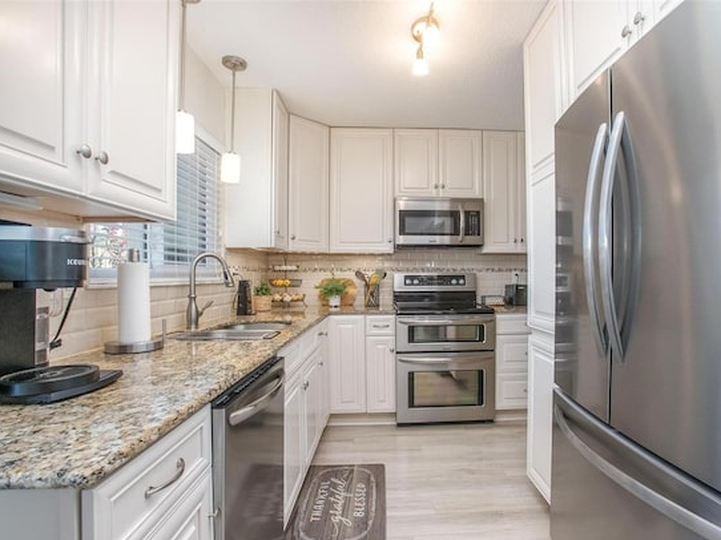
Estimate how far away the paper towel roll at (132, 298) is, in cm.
134.2
